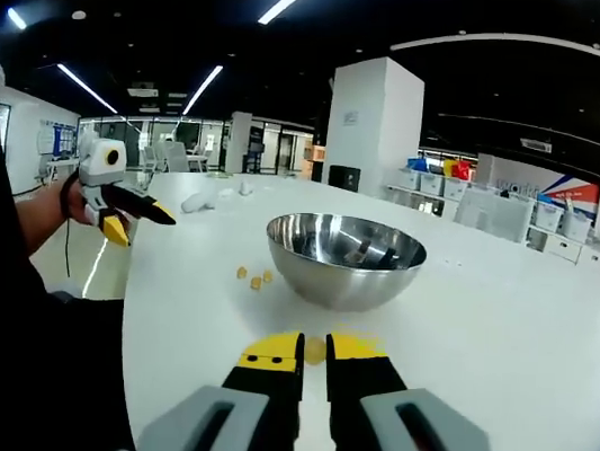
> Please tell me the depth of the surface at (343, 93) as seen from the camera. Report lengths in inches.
125.9
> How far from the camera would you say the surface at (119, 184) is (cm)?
29.8
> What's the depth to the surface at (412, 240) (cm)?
30.0
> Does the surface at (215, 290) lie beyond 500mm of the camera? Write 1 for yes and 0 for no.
0
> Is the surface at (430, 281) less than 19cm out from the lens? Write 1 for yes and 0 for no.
0
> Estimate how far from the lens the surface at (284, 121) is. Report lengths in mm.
5809
